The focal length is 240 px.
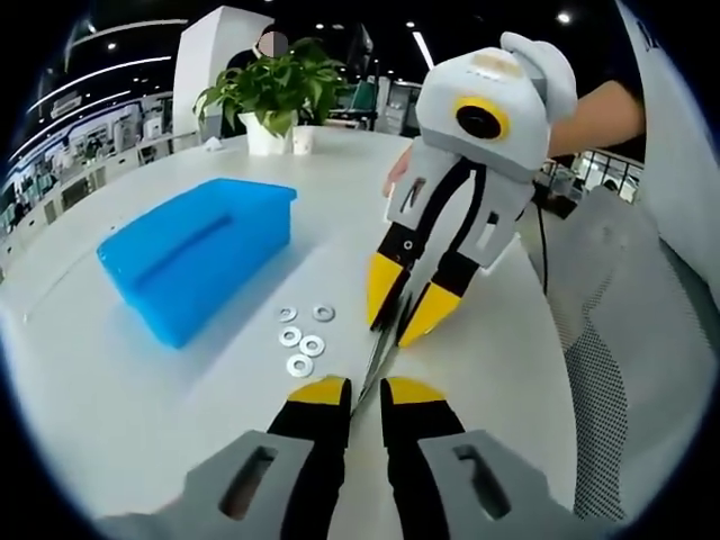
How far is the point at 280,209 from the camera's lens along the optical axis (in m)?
0.194

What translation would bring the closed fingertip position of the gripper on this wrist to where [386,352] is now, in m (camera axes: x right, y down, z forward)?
(0.011, -0.007, 0.028)

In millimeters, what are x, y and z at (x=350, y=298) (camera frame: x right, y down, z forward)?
(-10, 21, 179)

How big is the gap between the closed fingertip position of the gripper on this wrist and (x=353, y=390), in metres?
0.013

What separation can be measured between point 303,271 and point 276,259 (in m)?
0.031

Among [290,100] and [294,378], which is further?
[290,100]

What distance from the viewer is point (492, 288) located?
21.2 centimetres

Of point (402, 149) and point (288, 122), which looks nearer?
point (288, 122)

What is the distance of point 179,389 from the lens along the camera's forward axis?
0.095 metres

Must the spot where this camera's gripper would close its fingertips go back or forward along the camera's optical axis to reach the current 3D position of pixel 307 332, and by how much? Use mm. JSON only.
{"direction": "forward", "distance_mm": 33}

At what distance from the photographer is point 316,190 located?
35.5 centimetres

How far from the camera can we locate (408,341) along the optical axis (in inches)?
5.45

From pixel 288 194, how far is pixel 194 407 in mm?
181

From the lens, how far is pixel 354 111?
1.439 metres

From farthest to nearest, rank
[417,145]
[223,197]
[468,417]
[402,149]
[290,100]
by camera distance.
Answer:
[402,149], [290,100], [223,197], [417,145], [468,417]

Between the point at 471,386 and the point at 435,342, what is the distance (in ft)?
0.133

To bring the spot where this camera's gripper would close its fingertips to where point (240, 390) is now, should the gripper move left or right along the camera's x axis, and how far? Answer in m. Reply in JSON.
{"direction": "left", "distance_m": 0.072}

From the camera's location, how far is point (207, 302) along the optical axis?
5.36 inches

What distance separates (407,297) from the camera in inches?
7.36

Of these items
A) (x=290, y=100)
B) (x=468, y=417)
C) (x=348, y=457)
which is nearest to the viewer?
(x=348, y=457)

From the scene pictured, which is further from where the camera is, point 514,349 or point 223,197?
point 223,197

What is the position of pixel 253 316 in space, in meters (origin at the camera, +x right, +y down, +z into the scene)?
(-0.076, 0.032, 0.150)

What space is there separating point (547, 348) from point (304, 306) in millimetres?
207

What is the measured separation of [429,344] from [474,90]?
151 mm

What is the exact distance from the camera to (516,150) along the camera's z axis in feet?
0.290

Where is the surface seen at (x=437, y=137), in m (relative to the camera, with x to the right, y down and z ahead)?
(0.043, -0.077, 0.118)

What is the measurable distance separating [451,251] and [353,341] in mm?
82
